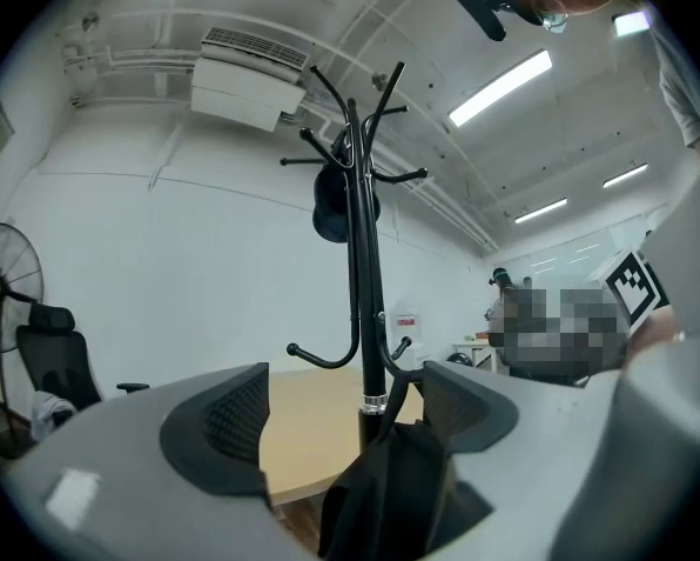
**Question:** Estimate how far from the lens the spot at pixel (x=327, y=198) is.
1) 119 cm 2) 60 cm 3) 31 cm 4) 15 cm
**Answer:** 3

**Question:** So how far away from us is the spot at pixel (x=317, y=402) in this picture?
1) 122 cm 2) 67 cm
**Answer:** 2

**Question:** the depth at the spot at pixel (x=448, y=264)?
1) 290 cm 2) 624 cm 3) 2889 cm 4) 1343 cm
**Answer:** 1

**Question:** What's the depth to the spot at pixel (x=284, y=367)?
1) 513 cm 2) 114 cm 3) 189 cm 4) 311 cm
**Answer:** 2

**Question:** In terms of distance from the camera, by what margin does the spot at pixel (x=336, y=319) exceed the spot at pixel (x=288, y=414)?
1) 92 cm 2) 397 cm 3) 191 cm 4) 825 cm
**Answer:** 1

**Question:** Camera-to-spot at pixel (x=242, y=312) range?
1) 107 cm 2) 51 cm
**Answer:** 1

